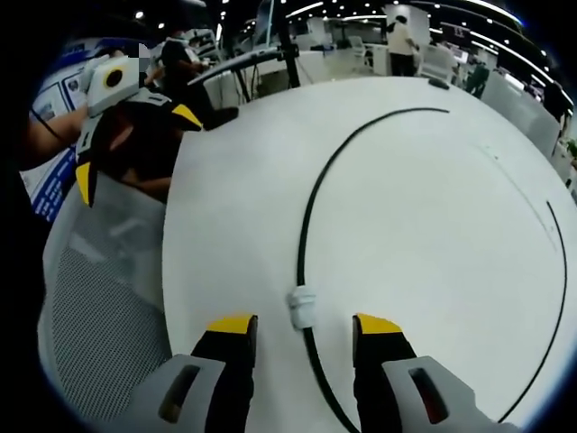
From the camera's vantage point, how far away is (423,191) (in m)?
0.193

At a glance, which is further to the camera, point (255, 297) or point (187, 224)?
point (187, 224)

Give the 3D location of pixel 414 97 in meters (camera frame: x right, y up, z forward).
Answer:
(0.326, 0.352, 0.368)

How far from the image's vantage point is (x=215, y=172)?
279 mm

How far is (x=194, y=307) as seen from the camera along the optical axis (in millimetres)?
161

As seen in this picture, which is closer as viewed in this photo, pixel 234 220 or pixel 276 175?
pixel 234 220

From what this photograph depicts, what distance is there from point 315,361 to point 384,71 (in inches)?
166.13

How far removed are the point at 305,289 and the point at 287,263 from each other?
0.105 ft

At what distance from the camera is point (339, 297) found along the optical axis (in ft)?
0.487

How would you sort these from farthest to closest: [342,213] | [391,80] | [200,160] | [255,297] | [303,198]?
1. [391,80]
2. [200,160]
3. [303,198]
4. [342,213]
5. [255,297]

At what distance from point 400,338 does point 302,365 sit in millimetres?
90

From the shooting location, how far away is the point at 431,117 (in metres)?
0.297

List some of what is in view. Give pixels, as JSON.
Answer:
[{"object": "cable gland", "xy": [303, 308]}]

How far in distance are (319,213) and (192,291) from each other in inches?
6.31

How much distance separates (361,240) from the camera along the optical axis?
17.4 centimetres

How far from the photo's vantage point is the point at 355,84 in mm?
450

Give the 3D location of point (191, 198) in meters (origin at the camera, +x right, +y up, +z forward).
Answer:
(-0.159, 0.038, 0.255)

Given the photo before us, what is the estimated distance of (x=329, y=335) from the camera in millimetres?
132
